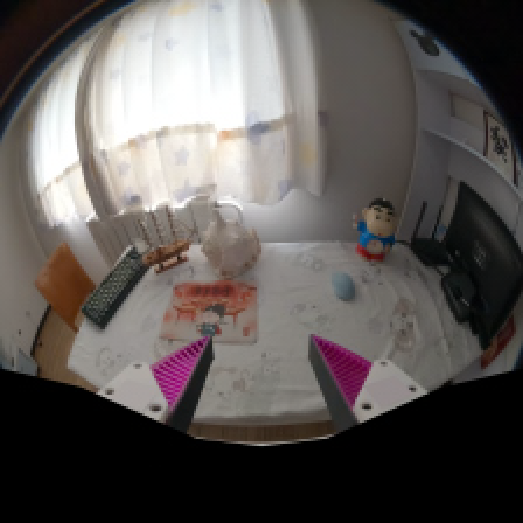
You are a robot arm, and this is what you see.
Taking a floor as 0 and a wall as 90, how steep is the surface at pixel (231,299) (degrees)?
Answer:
3
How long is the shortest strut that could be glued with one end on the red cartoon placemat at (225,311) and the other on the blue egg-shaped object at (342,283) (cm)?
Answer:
23
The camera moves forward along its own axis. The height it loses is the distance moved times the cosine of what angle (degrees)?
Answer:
48
